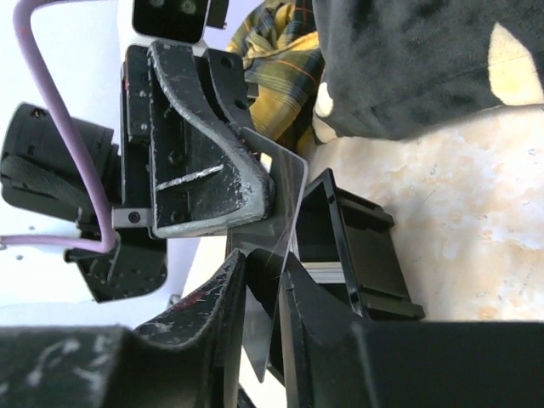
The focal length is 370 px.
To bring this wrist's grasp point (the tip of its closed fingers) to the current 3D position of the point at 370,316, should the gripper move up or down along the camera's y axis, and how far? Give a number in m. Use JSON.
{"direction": "down", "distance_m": 0.056}

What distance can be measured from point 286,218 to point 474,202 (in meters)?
0.227

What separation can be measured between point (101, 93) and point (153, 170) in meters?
0.592

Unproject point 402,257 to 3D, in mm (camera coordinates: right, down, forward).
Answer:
(117, 48, 327)

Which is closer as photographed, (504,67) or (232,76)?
(232,76)

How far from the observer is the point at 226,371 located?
0.234 ft

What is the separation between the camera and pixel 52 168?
0.730 feet

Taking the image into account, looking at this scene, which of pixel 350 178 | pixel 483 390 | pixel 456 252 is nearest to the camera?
pixel 483 390

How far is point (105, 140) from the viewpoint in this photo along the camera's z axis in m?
0.247

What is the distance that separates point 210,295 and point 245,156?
57mm

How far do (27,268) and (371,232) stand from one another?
11.03 inches

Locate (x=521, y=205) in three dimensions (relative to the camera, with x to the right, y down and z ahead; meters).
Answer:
(0.176, 0.001, 0.255)

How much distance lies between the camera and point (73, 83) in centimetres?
65.6

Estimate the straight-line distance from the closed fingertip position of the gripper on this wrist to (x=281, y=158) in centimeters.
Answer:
4.6

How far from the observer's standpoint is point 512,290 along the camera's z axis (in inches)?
9.61

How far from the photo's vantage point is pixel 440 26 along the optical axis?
246 millimetres

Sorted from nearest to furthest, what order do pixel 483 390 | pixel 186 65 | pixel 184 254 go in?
1. pixel 483 390
2. pixel 186 65
3. pixel 184 254

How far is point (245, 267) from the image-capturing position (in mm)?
135

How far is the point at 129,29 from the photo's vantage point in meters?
0.206

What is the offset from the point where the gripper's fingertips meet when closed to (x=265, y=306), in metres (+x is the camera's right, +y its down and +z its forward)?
(0.001, 0.015, -0.020)

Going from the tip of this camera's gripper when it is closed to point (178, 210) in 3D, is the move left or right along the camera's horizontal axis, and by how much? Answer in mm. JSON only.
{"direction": "left", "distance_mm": 42}

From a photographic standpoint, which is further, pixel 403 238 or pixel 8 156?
pixel 403 238

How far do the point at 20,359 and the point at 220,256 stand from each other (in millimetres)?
637

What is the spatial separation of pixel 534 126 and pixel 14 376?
32.3 cm

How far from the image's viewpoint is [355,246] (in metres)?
0.291

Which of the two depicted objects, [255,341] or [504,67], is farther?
[504,67]

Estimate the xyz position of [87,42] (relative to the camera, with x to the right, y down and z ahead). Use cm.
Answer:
(-33.0, -29.0, 65.7)
